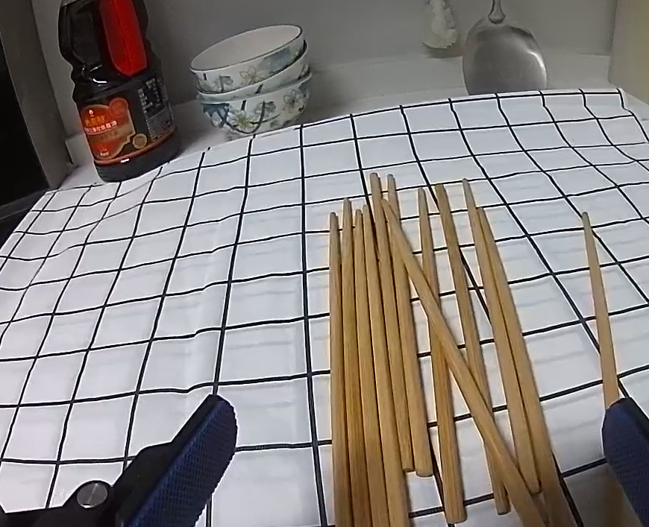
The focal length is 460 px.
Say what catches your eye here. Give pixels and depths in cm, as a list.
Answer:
- checked cloth (160,296): 28.4 cm
- hanging ladle (503,57): 40.7 cm
- chopsticks (410,370): 20.4 cm
- sauce bottle (114,72): 38.7 cm
- single chopstick (604,341): 19.4 cm

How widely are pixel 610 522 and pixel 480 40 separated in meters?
0.440

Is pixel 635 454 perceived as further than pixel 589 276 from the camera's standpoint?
No

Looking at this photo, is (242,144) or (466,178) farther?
(242,144)

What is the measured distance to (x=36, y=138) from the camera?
0.440 m

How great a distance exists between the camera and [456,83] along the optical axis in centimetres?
50.4

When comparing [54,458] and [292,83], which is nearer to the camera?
[54,458]

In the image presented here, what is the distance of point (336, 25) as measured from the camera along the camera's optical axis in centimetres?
47.5

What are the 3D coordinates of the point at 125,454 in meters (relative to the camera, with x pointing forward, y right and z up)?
(0.193, -0.100, -0.089)

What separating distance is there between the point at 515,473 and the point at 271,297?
16.5 centimetres

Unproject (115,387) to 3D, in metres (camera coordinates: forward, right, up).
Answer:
(0.228, -0.118, -0.066)

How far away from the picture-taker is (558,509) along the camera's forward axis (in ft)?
0.450

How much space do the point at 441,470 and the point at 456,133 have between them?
305mm

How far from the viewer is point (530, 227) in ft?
0.907

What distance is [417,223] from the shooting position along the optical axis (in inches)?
11.74

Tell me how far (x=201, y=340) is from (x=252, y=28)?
0.382m

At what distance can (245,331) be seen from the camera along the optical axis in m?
0.246

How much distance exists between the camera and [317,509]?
161 millimetres
